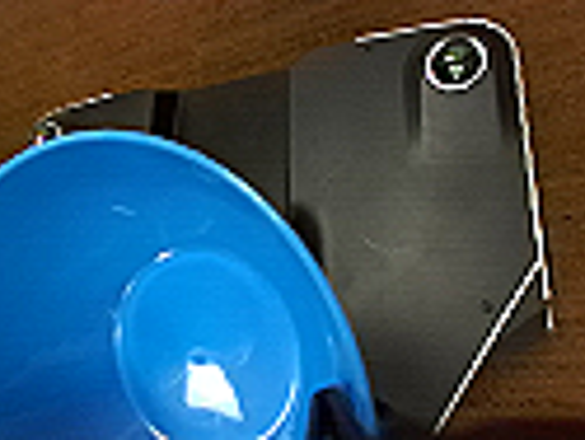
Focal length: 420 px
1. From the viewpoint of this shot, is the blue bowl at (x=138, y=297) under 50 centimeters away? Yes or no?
yes
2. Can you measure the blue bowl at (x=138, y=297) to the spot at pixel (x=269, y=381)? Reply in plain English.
Roughly 7.1 centimeters.
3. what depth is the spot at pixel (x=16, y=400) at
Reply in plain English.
Depth: 17.0 centimeters.
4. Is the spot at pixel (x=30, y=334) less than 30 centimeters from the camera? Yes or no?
yes
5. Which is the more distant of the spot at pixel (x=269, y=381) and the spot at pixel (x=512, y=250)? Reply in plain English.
The spot at pixel (x=512, y=250) is more distant.
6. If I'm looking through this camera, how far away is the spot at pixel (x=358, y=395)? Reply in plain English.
About 10.8 centimeters from the camera.
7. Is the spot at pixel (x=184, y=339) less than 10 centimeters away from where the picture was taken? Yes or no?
no
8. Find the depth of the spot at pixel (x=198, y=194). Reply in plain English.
I'd estimate 15.6 centimeters.
